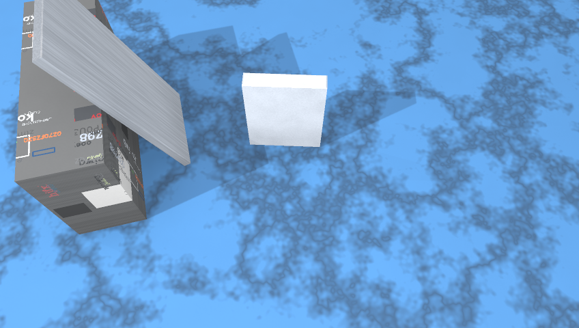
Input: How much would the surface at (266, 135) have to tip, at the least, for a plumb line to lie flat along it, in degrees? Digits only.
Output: 0
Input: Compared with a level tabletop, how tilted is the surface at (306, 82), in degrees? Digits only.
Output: 0
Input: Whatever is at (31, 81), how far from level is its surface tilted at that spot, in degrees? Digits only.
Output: 0
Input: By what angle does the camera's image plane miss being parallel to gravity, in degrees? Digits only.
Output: 61
